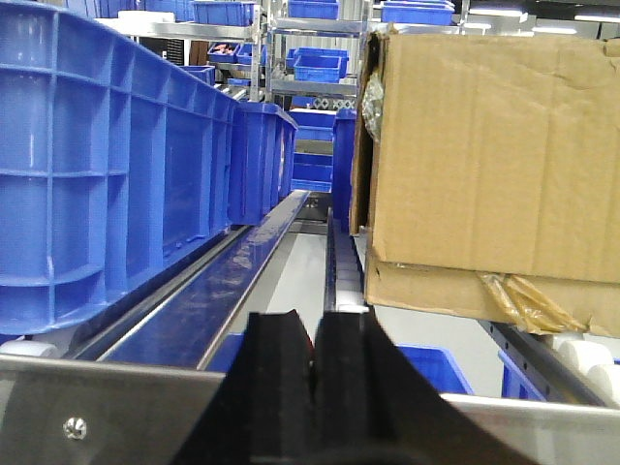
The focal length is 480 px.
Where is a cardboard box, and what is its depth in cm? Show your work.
Location: (495, 165)
Edge pixels: (491, 320), (502, 36)
Size in the image = √((502 − 491)² + (320 − 36)²) = 284 px
True size ≈ 19.1 cm
Distance = focal length × true size ÷ size in the image = 480 × 19.1 ÷ 284 = 32.3 cm
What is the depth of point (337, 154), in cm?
73.6
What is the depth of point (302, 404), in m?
0.08
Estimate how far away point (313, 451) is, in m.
0.07
